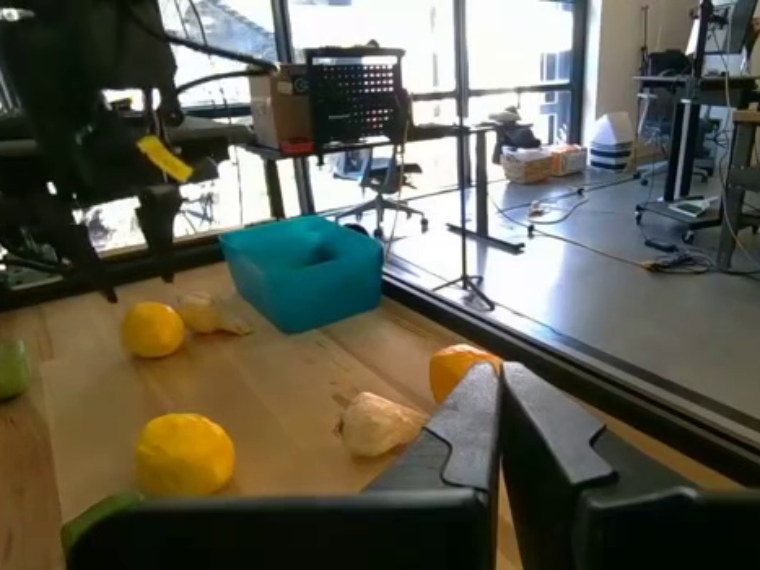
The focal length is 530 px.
Input: Which way should I jog the tool to line it up with the yellow lemon near (183, 453), left or right?
Output: left
Input: How much higher or lower than the tool line is the yellow lemon near (183, 453), as seen by the wrist camera in millimeters? Leave out the unit. Use signs: + is up.
Output: -135
